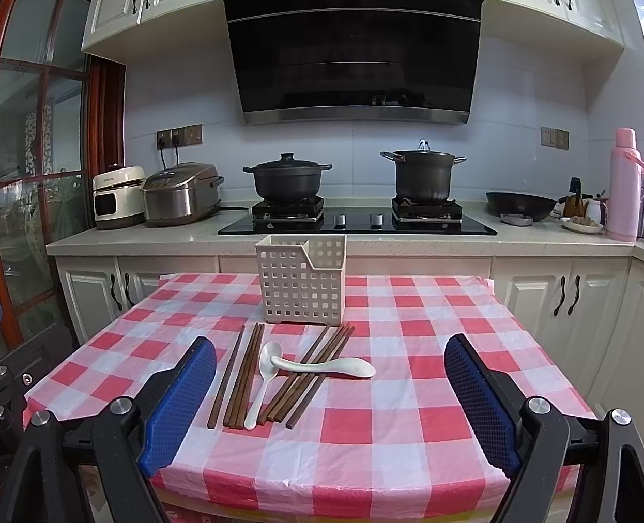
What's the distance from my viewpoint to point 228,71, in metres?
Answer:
Estimated at 1.194 metres.
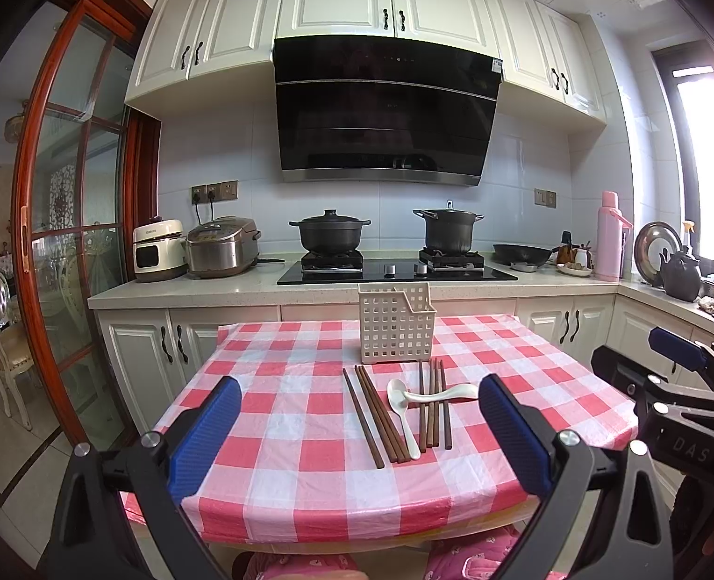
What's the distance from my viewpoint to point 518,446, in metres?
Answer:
Estimated at 0.072 metres.
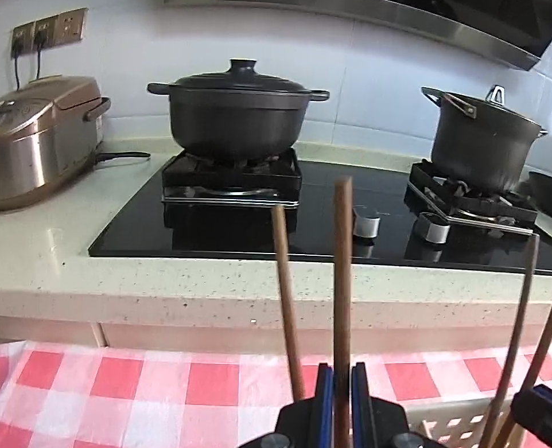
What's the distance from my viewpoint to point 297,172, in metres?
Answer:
Estimated at 0.543 metres.
